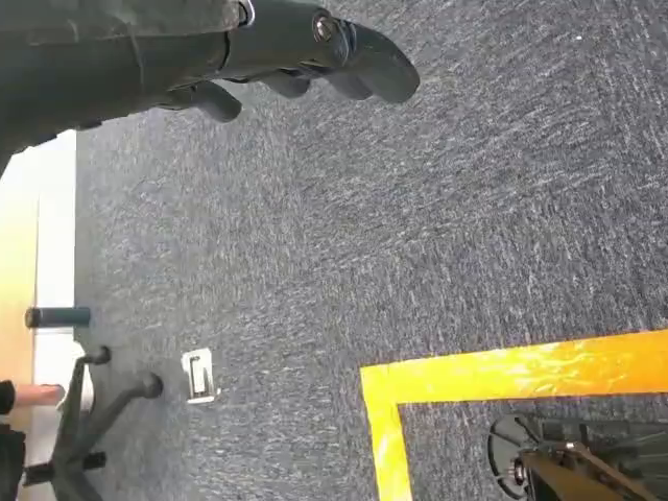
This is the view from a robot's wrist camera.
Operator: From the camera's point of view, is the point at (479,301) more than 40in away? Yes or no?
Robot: no
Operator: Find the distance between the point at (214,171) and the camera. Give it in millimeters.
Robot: Depth: 894mm.
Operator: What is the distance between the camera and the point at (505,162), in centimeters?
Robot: I'd say 54.3cm.
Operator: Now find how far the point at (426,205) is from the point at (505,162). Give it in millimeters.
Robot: About 109mm apart.
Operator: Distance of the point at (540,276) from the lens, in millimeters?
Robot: Close to 506mm.
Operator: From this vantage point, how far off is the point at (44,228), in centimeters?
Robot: Estimated at 142.4cm.
